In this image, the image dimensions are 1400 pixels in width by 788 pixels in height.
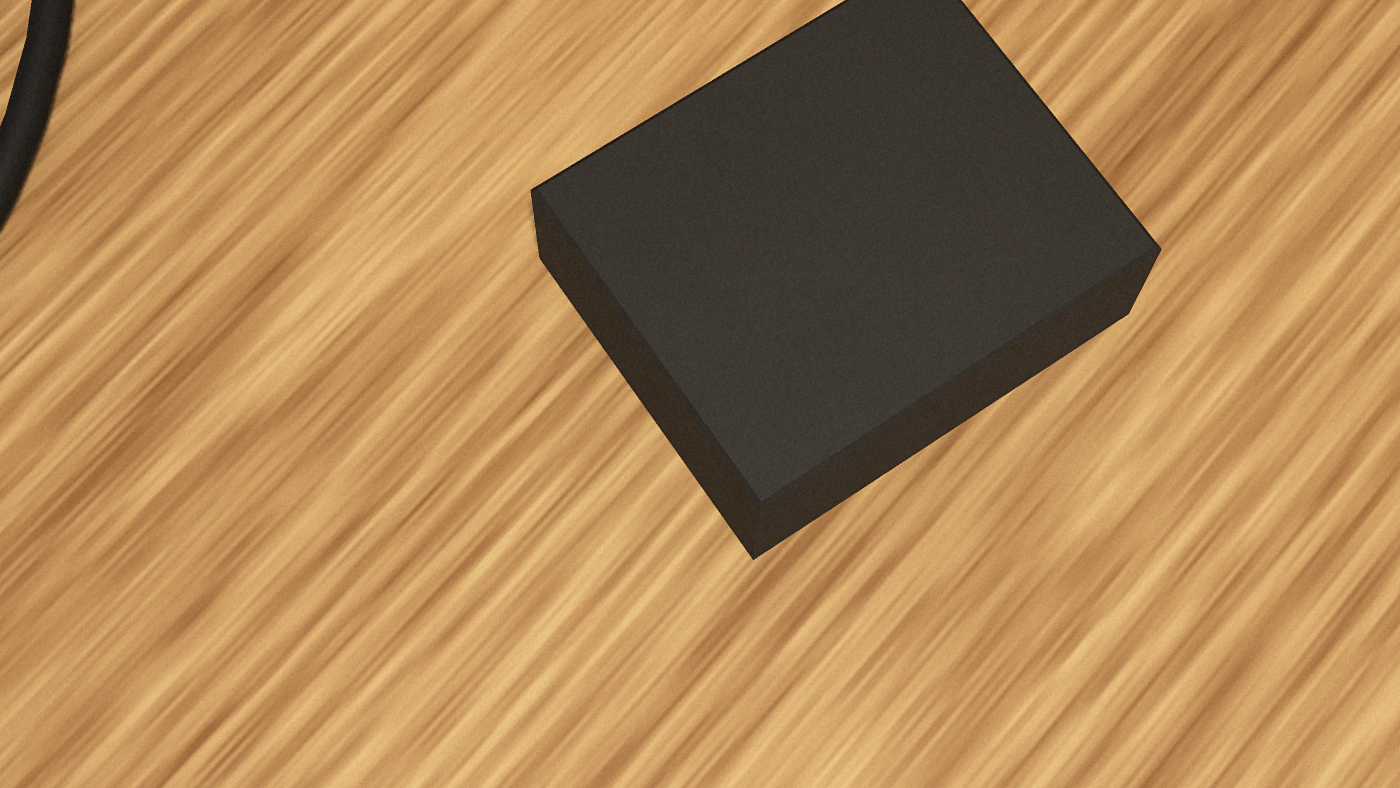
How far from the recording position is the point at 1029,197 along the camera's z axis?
33.6 centimetres

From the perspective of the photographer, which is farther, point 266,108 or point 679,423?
point 266,108

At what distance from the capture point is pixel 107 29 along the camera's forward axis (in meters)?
0.374

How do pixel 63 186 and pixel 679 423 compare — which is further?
pixel 63 186

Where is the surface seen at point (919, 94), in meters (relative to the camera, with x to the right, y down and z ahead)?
(0.032, -0.044, 0.342)

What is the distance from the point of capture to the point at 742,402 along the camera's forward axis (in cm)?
32.5

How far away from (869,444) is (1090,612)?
4.5 cm

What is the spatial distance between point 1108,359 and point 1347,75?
0.064 metres

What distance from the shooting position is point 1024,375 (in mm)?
351

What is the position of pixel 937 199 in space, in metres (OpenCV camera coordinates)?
(0.034, -0.028, 0.336)

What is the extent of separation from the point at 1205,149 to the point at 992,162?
0.049 meters

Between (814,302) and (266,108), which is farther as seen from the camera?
(266,108)

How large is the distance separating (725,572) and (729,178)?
58 mm

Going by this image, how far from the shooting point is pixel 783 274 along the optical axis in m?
0.332

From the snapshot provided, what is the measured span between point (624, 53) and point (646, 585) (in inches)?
3.48

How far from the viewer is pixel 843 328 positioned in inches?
12.96

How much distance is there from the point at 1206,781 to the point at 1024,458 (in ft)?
0.179

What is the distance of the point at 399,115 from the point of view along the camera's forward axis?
37.0cm

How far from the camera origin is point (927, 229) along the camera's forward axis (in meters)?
0.335

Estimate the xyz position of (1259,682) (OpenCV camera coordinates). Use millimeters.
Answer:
(82, 42, 340)

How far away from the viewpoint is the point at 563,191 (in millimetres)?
336
